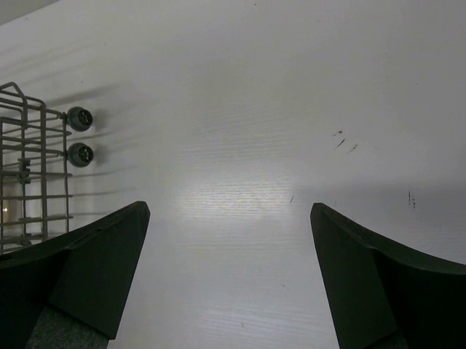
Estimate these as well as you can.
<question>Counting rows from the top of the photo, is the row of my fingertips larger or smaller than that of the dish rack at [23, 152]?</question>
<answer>larger</answer>
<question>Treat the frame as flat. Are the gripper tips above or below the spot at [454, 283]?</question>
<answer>above</answer>
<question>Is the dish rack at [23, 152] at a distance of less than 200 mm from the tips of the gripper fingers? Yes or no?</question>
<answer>no</answer>
